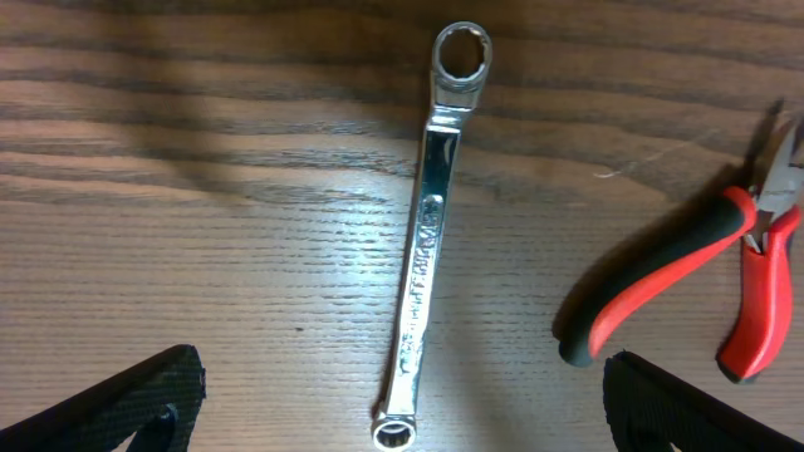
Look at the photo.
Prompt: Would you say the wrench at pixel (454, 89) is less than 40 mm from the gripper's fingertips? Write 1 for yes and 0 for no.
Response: 0

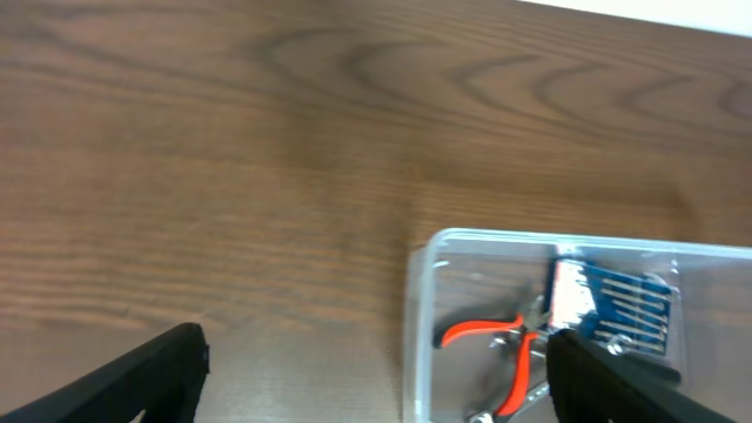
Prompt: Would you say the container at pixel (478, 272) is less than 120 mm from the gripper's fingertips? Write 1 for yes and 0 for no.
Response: 0

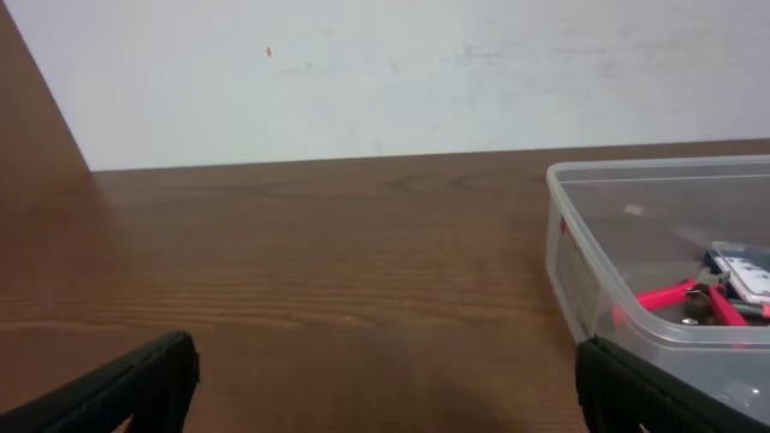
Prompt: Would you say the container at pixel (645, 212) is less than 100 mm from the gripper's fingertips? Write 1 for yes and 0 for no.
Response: 0

